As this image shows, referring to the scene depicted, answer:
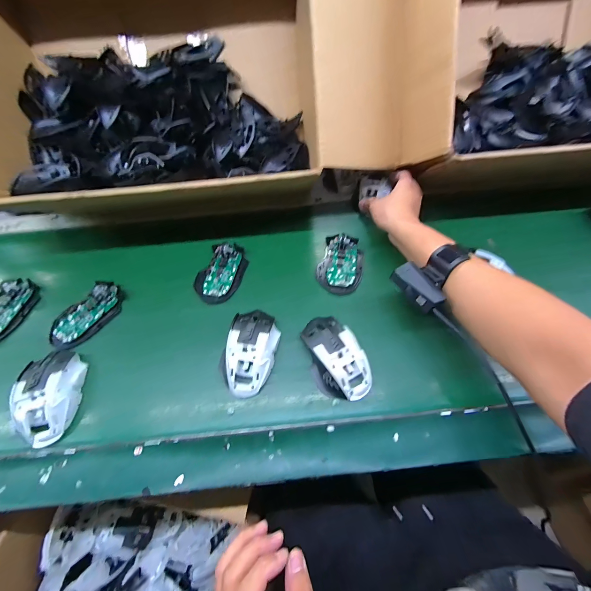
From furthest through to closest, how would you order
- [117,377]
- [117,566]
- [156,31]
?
[156,31], [117,566], [117,377]

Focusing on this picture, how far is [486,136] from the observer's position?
490 mm

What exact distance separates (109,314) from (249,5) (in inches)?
28.30

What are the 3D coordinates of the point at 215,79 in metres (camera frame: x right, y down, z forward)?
(-0.146, -0.393, 0.491)

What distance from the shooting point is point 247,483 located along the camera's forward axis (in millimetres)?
295

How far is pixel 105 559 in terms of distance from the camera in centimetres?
44.3

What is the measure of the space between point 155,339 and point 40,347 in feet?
0.51

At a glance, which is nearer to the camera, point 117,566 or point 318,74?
point 318,74

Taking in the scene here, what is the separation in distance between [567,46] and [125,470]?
40.10 inches

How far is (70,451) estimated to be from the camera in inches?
12.57

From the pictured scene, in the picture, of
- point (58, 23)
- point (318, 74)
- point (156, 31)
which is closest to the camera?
point (318, 74)

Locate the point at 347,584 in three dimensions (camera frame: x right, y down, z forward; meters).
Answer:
(0.076, 0.424, 0.396)

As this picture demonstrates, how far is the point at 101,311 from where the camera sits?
409 mm

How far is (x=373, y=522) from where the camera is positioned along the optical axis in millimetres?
444

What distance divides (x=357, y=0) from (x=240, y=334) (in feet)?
1.57

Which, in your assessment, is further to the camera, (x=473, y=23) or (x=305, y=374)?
(x=473, y=23)

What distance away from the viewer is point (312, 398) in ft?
1.13

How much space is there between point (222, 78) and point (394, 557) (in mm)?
843

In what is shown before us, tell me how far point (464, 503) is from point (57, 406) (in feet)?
1.98

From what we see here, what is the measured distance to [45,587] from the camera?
424mm

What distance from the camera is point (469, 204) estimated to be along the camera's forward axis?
30.75 inches

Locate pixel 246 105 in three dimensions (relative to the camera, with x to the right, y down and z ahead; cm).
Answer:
(-8.8, -34.5, 48.9)

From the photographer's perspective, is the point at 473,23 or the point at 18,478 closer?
the point at 18,478
